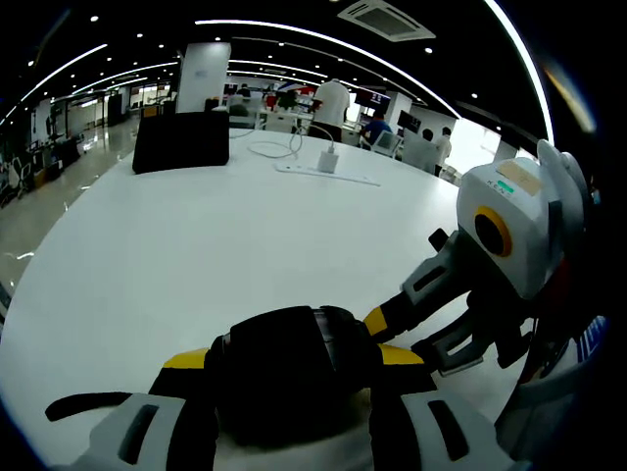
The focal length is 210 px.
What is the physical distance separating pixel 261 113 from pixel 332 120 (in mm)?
1029

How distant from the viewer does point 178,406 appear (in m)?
0.045

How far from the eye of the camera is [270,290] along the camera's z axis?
195 mm

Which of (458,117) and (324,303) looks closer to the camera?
(324,303)

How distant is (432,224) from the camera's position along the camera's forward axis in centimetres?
43.8

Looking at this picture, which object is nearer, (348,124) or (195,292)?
(195,292)

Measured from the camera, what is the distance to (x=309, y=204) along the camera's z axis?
0.350 metres

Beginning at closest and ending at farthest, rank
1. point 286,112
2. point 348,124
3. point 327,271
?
1. point 327,271
2. point 286,112
3. point 348,124

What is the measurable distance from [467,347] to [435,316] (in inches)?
5.30

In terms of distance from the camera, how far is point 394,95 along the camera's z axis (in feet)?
15.756

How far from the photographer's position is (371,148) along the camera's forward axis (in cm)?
284.4

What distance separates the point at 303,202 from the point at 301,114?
11.189 ft

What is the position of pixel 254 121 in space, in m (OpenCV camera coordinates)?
(-0.642, -1.721, 2.398)

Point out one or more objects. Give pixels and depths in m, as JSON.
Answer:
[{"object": "tape measure", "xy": [290, 392], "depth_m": 0.064}]

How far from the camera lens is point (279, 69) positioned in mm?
4664

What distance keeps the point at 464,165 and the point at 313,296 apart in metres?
6.414

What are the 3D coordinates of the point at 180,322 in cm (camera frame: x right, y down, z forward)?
(-10.1, 6.1, 14.6)

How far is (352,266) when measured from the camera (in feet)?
0.815
